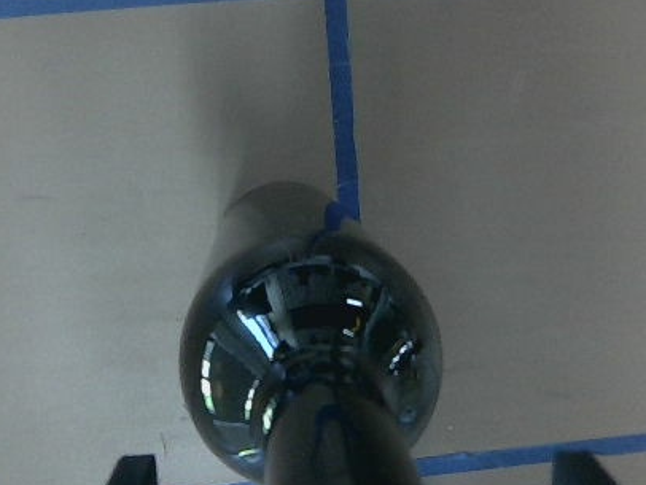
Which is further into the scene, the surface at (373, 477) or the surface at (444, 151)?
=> The surface at (444, 151)
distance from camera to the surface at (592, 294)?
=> 36.9 centimeters
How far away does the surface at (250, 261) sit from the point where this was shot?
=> 19.9 centimeters
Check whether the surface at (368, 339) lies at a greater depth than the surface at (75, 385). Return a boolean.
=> False
